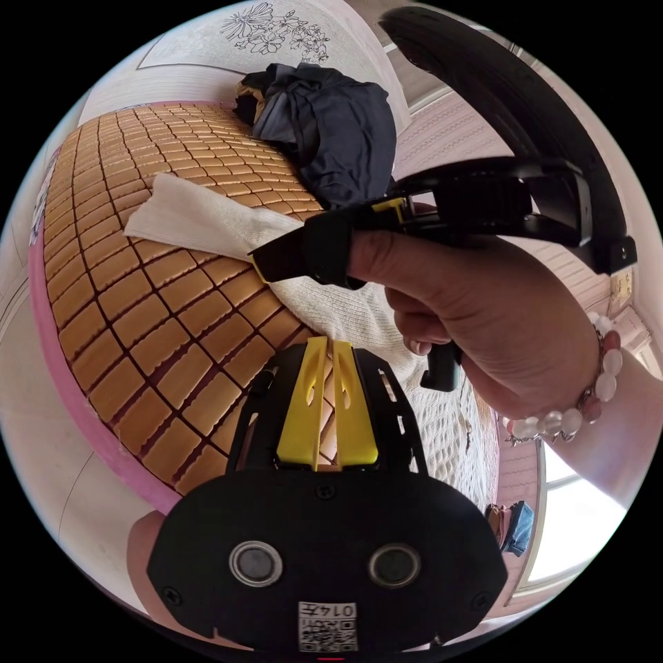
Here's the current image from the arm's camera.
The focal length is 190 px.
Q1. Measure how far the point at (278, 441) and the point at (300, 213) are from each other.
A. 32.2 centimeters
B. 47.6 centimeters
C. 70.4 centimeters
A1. A. 32.2 centimeters

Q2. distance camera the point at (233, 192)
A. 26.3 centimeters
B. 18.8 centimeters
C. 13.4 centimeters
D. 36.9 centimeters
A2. B. 18.8 centimeters

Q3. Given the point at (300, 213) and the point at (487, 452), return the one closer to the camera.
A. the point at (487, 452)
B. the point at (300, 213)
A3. B. the point at (300, 213)

